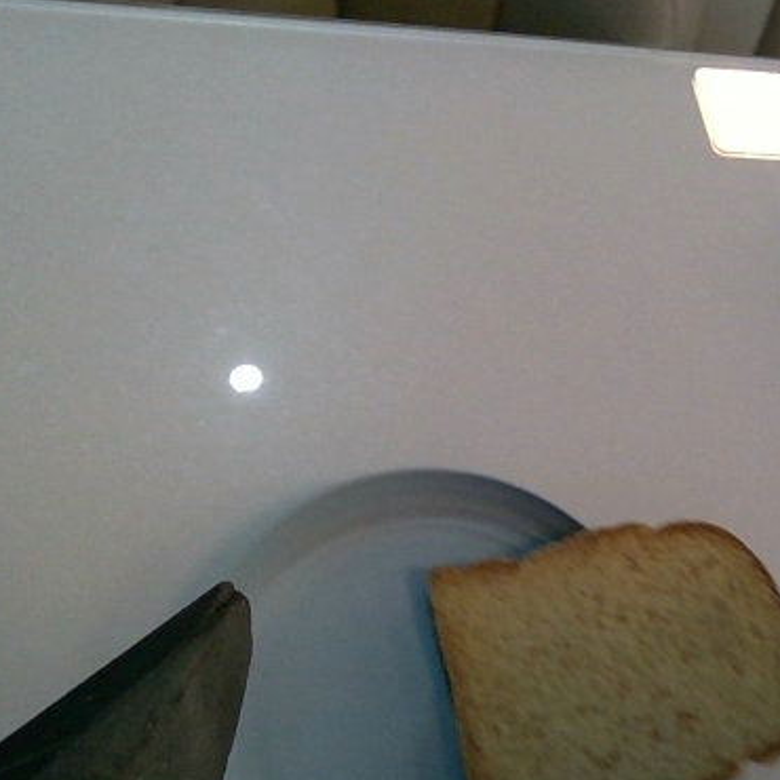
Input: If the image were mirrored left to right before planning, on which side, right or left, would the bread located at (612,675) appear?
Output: left
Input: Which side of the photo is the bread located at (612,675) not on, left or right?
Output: left
